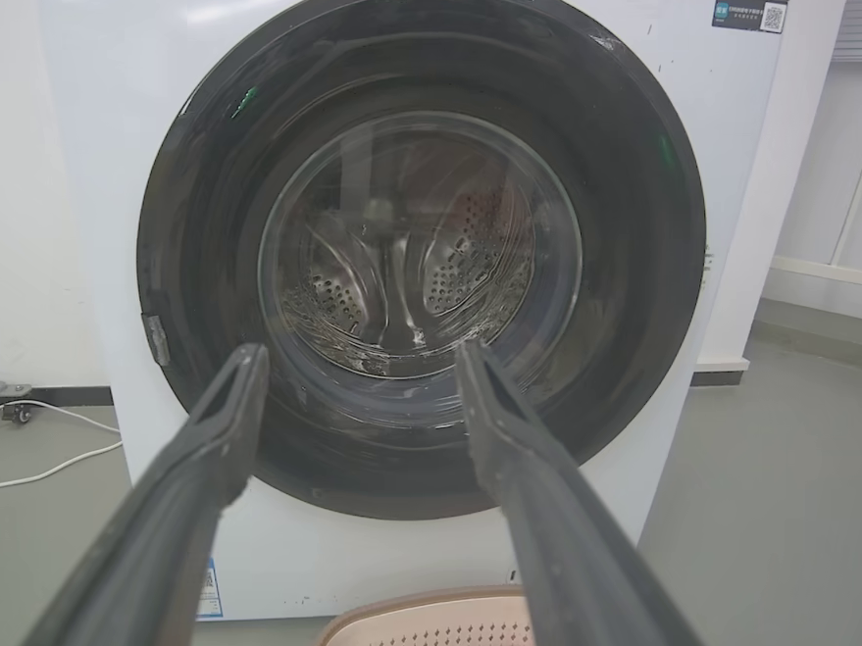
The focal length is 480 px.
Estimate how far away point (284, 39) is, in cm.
33.4
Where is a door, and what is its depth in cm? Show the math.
Location: (632, 231)
Endpoints: (136, 253), (704, 253)
Span in pixels = 704 - 136 = 568 px
Real span ≈ 47.7 cm
Depth = focal length * real span / span in pixels = 480 * 47.7 / 568 = 40.3 cm
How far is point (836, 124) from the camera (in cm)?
136.4
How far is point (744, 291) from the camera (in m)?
1.157
